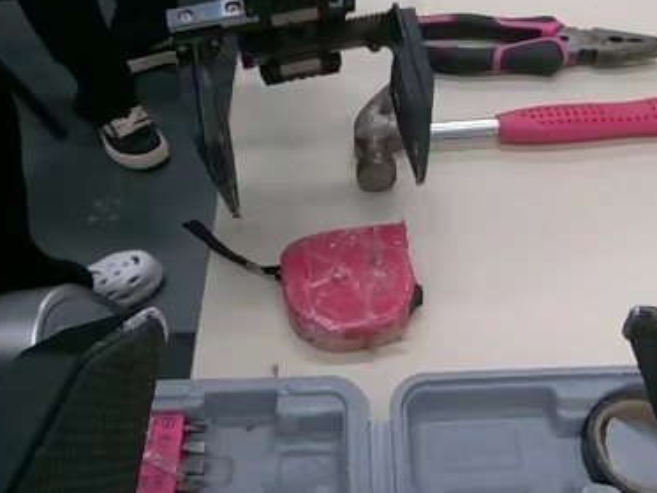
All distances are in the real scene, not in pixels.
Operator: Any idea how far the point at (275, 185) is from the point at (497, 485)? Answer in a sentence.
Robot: The straight-line distance between the point at (275, 185) and the point at (497, 485) is 204 millimeters.
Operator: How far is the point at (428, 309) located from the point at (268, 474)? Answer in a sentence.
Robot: The actual distance between the point at (428, 309) and the point at (268, 474) is close to 106 millimeters.
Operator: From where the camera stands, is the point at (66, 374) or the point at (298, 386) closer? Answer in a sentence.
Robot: Comparing the point at (66, 374) and the point at (298, 386), the smaller distance from the camera belongs to the point at (66, 374).
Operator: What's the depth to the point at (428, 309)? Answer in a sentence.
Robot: The image puts the point at (428, 309) at a depth of 312 millimeters.
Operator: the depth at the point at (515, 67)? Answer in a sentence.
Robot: The z-distance from the camera to the point at (515, 67) is 428 millimeters.
